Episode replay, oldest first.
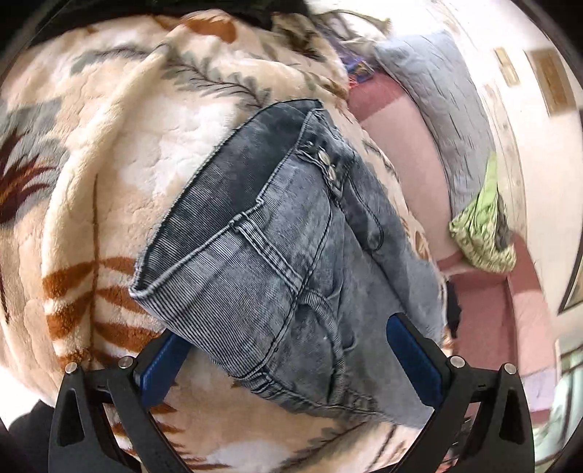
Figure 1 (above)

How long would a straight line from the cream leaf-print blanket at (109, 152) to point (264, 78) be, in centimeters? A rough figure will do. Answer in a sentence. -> Taking depth into account, the cream leaf-print blanket at (109, 152) and point (264, 78) are 18 centimetres apart.
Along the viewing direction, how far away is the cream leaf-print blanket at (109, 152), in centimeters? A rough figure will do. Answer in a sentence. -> From the lens, the cream leaf-print blanket at (109, 152) is about 8 centimetres away.
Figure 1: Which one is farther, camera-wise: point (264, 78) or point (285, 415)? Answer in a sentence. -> Of point (264, 78) and point (285, 415), the one farther from the camera is point (264, 78).
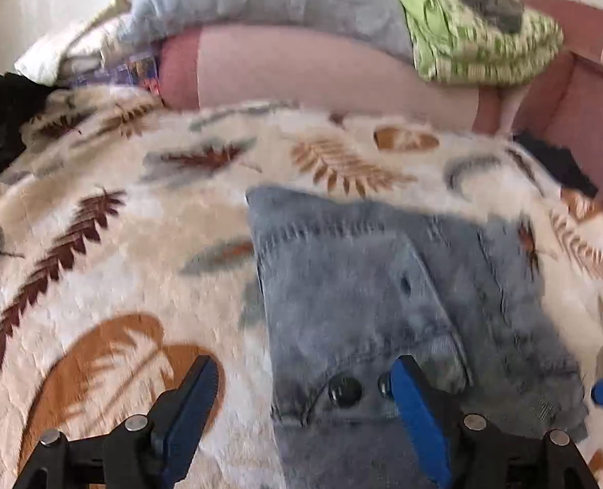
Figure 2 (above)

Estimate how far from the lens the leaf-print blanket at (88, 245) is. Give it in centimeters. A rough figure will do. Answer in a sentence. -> The camera sees the leaf-print blanket at (88, 245) at a depth of 23 centimetres.
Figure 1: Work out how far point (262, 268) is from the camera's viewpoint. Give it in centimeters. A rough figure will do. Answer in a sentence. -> The camera sees point (262, 268) at a depth of 13 centimetres.
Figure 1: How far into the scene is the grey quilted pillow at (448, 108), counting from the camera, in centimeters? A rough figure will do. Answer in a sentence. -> The estimated depth of the grey quilted pillow at (448, 108) from the camera is 42 centimetres.
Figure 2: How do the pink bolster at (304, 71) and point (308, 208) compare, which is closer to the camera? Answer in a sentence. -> When the pink bolster at (304, 71) and point (308, 208) are compared by distance to the camera, the closer is point (308, 208).
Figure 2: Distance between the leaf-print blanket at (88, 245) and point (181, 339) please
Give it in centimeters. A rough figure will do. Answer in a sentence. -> The leaf-print blanket at (88, 245) and point (181, 339) are 14 centimetres apart.
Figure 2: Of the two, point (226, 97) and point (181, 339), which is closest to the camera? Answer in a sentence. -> Comparing point (226, 97) and point (181, 339), the smaller distance from the camera belongs to point (181, 339).
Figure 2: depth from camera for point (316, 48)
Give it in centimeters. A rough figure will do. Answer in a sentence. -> The camera sees point (316, 48) at a depth of 53 centimetres.
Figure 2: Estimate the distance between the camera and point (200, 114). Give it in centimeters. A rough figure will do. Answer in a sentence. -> Seen from the camera, point (200, 114) lies at a depth of 50 centimetres.
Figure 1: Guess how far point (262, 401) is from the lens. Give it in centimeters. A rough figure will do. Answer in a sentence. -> The distance between the camera and point (262, 401) comes out to 12 centimetres.
